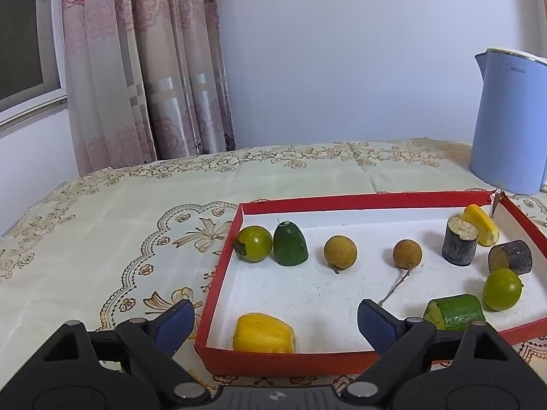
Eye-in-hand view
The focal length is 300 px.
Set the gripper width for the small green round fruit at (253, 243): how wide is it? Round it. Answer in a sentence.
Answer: In reality, the small green round fruit at (253, 243) is 3 cm wide.
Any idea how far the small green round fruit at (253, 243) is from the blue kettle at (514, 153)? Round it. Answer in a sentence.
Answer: The small green round fruit at (253, 243) and the blue kettle at (514, 153) are 43 cm apart.
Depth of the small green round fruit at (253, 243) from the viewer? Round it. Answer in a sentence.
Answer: The distance between the lens and the small green round fruit at (253, 243) is 27 cm.
